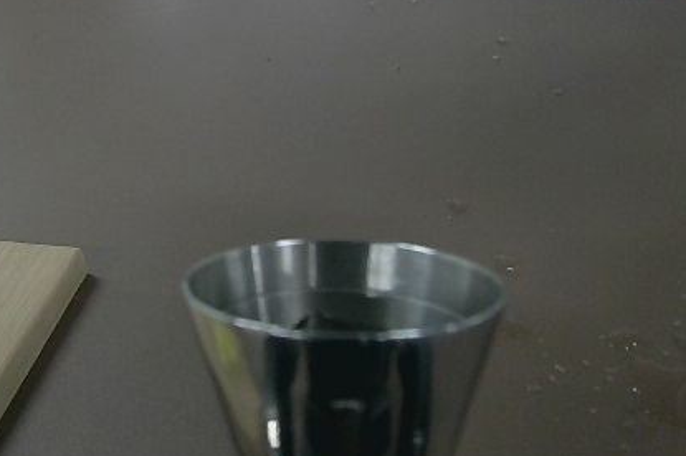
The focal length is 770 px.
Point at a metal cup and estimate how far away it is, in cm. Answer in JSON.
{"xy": [346, 349], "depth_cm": 9.4}
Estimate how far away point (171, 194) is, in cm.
43.3
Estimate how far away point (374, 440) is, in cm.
10.0
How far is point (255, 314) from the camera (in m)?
0.126
